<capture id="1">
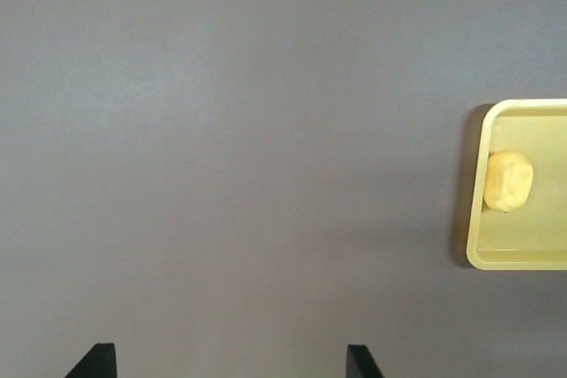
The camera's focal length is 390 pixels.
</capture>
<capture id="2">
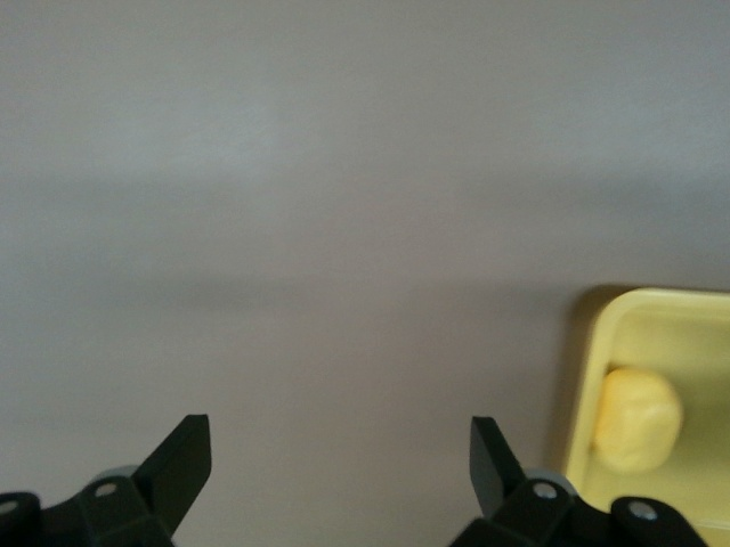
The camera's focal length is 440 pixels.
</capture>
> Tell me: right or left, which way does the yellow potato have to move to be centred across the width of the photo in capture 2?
Left
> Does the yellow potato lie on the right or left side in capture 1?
Right
